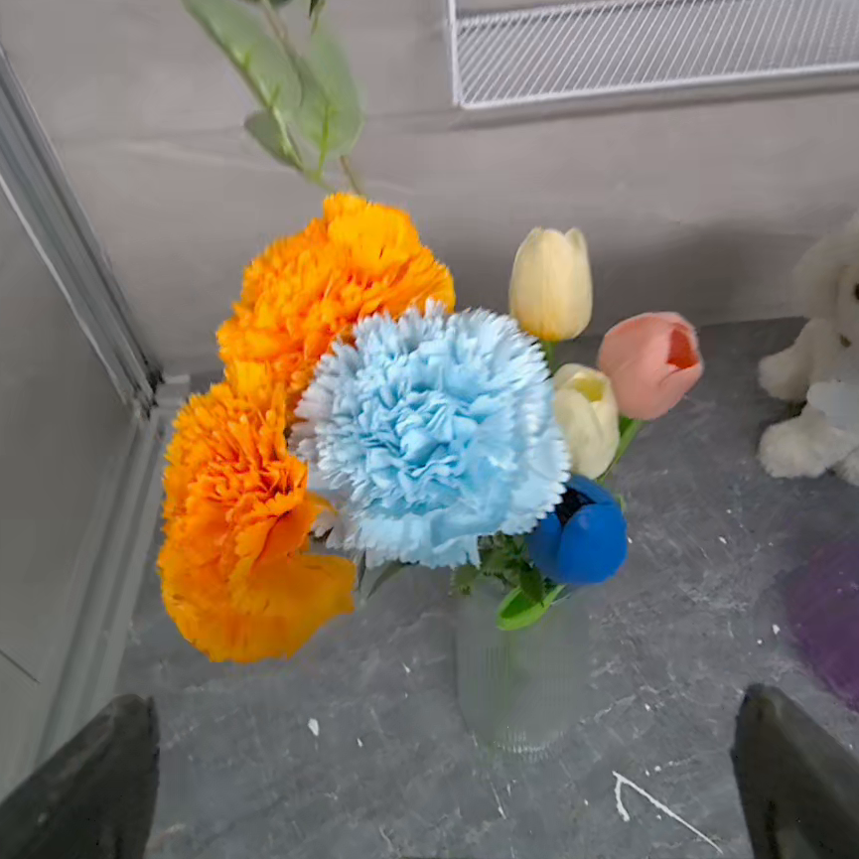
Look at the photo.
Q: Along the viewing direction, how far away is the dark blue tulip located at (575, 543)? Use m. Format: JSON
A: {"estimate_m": 0.213}
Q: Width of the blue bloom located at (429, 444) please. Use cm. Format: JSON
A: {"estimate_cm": 6.3}
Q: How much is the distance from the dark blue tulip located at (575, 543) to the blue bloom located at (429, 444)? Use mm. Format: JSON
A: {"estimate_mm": 73}
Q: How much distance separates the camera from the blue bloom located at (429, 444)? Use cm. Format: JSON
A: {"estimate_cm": 16.8}
